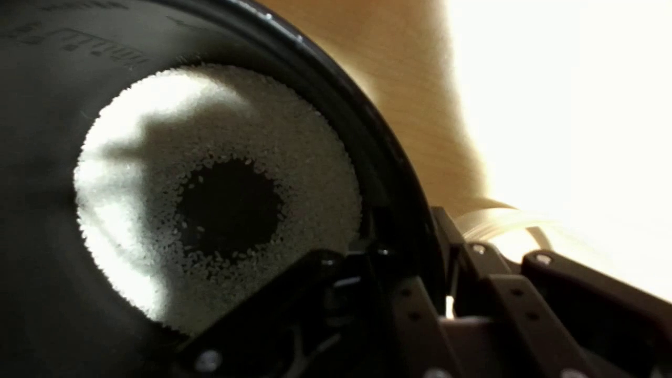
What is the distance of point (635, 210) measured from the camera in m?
0.286

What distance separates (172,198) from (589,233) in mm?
299

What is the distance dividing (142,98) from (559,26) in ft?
0.891

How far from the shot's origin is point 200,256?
25.5 centimetres

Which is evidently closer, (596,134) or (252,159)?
(252,159)

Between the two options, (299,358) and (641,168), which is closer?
(299,358)

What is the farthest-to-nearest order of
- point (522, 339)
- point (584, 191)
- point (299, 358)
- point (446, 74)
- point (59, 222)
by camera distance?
1. point (584, 191)
2. point (446, 74)
3. point (59, 222)
4. point (299, 358)
5. point (522, 339)

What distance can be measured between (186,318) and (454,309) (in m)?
0.183

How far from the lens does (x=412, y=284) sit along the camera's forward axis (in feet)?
0.332

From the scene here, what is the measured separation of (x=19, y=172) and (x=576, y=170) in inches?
13.52

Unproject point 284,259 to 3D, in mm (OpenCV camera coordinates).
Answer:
(-36, 47, 257)

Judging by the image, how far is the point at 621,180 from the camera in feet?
0.920

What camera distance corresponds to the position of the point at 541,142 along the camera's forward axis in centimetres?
27.3

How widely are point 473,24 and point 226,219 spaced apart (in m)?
0.208

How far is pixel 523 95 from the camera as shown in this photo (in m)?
0.265

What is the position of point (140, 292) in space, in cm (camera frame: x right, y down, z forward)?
(-12.7, 6.6, 24.8)

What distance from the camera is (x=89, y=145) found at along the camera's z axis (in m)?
0.235

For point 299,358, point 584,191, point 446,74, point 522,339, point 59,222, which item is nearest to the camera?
point 522,339

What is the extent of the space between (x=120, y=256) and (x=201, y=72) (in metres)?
0.128

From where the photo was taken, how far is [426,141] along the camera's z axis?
27.0 cm

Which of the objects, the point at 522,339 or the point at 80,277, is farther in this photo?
the point at 80,277

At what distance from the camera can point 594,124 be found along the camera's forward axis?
27.1 centimetres

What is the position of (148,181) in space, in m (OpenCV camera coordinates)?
(-0.122, -0.005, 0.247)
